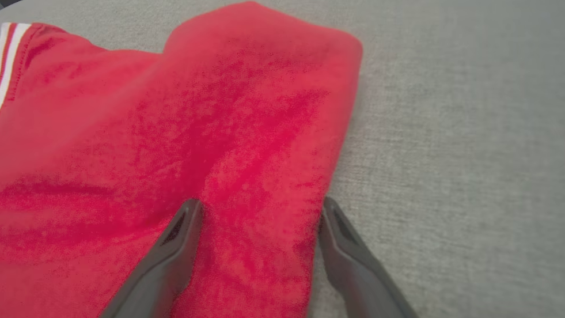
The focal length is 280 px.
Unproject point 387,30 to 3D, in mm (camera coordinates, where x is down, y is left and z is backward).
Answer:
(-61, -50, -145)

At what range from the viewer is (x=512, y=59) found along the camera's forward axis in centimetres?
11.8

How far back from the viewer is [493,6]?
0.456 feet

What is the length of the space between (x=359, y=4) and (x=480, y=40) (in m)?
0.07

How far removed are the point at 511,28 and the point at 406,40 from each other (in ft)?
0.13

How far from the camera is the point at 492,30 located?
0.13 meters

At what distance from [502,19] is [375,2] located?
5.9 centimetres

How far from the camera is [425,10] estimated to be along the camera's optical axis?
14.9cm

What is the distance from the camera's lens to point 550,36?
0.395 ft

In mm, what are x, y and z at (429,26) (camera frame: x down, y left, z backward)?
(-60, -67, -140)

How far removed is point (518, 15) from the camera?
0.13 m

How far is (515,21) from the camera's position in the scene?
5.11 inches

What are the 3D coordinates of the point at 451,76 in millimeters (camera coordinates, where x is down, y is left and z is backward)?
(-32, -66, -120)

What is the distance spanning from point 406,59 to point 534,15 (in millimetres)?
55

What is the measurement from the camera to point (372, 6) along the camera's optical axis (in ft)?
0.53

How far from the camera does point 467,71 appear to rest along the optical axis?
119 millimetres
